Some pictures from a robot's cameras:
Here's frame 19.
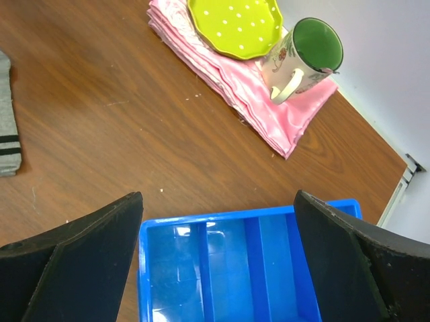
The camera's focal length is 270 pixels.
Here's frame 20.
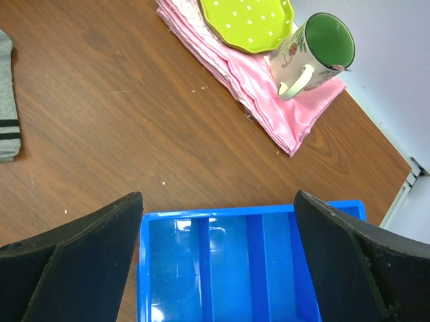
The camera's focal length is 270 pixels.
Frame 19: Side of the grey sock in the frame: left.
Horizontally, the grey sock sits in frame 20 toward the left.
